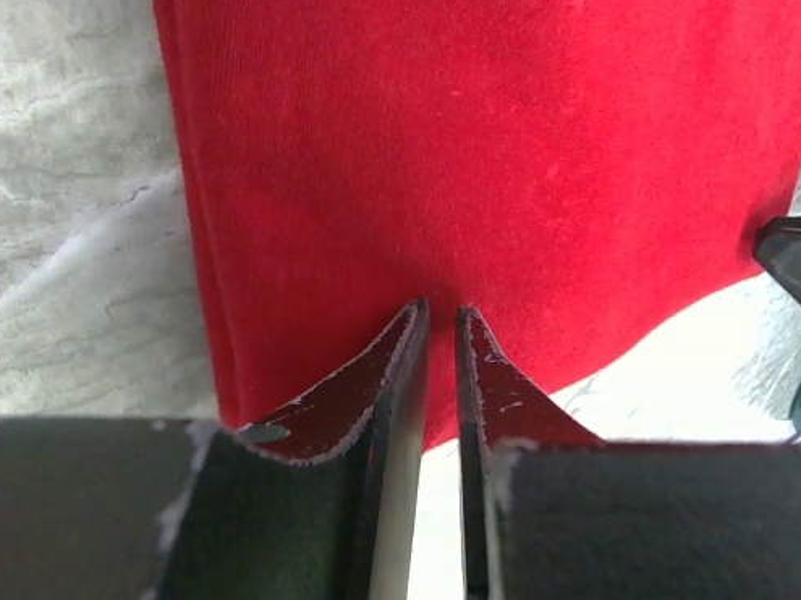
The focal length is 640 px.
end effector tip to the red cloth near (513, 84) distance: 57 millimetres.
